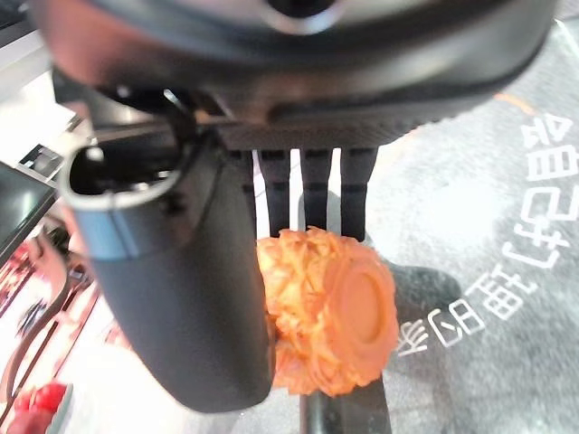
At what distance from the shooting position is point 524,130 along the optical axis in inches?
4.27

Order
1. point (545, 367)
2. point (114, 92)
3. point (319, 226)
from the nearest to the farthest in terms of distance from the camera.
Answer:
point (114, 92)
point (545, 367)
point (319, 226)

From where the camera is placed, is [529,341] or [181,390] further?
[529,341]

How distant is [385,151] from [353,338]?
11.3 centimetres

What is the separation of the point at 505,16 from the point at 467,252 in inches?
3.57

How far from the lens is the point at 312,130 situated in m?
0.06

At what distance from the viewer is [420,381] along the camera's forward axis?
0.10m

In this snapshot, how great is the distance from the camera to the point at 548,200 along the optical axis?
96 millimetres

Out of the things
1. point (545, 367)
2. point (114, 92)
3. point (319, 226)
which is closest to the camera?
point (114, 92)

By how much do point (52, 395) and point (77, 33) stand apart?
55.0cm

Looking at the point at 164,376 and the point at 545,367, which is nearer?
the point at 164,376

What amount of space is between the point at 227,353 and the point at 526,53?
0.08 metres

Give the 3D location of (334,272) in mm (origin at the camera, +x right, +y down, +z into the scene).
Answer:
(16, 16, 95)

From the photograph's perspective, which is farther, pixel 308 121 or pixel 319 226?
pixel 319 226

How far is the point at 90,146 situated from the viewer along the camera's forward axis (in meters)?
0.05

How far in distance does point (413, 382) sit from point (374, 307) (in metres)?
0.03

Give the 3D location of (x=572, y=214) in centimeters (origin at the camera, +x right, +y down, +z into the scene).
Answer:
(9.5, -0.4, 9.0)

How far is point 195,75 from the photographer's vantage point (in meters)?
0.04

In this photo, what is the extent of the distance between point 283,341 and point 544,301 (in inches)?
3.45

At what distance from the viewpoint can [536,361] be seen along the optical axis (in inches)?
3.33

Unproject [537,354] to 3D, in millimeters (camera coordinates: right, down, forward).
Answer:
(79, 41, 85)

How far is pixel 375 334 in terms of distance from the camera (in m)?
0.10

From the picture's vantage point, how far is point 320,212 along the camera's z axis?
12.8cm
